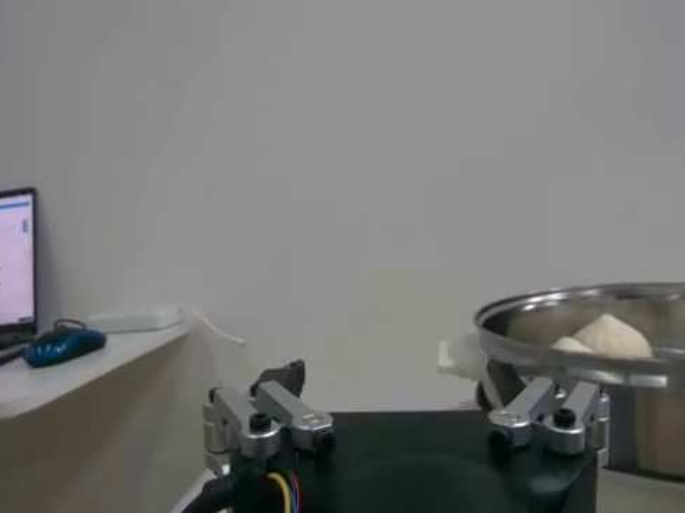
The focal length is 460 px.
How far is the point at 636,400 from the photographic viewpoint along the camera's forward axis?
251mm

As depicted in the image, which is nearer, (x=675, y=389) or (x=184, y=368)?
(x=675, y=389)

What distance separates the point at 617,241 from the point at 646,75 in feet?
0.781

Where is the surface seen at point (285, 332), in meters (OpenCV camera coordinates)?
(-0.090, 0.121, 0.738)

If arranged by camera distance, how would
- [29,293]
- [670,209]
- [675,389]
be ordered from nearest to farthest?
[675,389] → [670,209] → [29,293]

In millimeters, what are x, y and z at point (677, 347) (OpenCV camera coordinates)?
(346, 94, 446)

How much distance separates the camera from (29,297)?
744mm

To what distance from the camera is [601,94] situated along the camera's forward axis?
631mm

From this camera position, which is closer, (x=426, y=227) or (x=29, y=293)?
(x=426, y=227)

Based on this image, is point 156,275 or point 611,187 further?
point 156,275

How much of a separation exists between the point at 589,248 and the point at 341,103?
1.407 feet

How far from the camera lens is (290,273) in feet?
2.384

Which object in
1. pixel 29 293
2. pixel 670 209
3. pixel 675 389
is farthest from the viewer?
pixel 29 293

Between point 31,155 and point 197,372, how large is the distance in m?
0.440

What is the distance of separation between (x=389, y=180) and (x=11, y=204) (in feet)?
1.986

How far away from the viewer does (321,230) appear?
71.2 cm

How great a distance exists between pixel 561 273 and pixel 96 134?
754 mm

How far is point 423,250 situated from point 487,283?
0.362ft

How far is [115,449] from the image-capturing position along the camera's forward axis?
0.797 metres

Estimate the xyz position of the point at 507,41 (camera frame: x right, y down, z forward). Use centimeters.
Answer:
(23.8, -31.0, 64.5)

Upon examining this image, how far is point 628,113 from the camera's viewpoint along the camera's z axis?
0.628m

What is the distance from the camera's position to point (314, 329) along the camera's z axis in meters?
0.731

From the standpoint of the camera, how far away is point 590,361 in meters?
0.268
